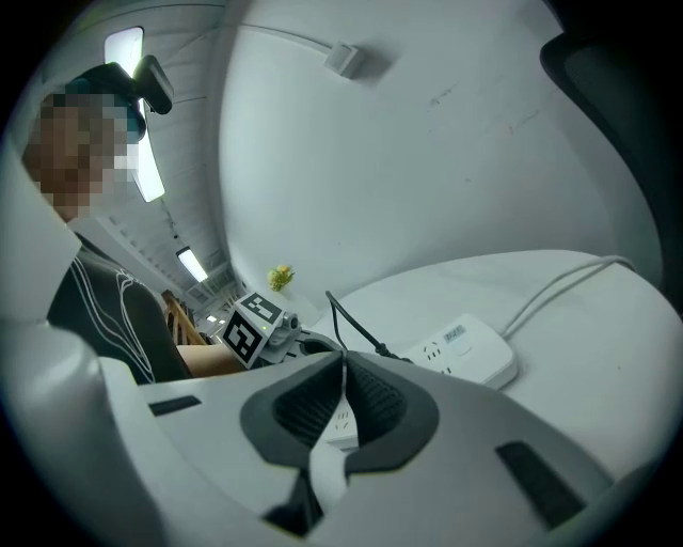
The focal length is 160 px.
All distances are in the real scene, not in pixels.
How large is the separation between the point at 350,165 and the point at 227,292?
17.413 feet

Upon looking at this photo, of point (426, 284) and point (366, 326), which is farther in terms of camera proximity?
point (366, 326)

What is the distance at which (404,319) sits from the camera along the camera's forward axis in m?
0.32

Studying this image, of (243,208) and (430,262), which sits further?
(243,208)

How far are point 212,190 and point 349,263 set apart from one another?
2.00m

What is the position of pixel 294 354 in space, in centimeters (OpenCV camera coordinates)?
(-6.7, 11.1, 20.1)

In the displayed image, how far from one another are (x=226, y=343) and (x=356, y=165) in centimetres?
55.9

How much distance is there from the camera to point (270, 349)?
0.19 metres

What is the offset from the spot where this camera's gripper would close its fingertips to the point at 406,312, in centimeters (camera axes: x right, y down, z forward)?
(14.7, 3.5, 23.0)

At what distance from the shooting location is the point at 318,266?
93.8cm

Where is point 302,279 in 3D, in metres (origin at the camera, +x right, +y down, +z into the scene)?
(-0.299, 0.048, 1.178)

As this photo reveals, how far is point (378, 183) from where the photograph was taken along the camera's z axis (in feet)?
1.49

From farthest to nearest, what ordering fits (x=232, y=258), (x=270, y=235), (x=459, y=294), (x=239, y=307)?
1. (x=232, y=258)
2. (x=270, y=235)
3. (x=459, y=294)
4. (x=239, y=307)

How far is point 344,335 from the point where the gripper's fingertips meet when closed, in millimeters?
381

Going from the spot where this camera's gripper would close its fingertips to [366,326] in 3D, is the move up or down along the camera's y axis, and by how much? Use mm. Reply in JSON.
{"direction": "down", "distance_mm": 91}

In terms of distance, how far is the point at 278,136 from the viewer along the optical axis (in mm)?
556

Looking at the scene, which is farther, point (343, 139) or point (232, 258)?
point (232, 258)

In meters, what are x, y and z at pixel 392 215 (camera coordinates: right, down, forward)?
(0.160, -0.186, 0.489)

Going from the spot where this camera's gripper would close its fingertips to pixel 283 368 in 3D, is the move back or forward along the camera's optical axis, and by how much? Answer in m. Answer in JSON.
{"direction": "back", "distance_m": 0.030}

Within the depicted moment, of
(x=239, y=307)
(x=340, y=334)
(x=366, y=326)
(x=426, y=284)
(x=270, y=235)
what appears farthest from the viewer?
(x=270, y=235)

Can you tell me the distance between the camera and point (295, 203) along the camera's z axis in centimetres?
74.9

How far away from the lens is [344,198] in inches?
22.18

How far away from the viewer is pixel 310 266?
3.288 feet

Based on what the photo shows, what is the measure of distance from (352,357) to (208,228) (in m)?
3.25

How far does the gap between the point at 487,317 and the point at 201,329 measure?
20.191 ft

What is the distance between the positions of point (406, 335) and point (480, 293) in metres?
0.15

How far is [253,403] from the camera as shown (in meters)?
0.04
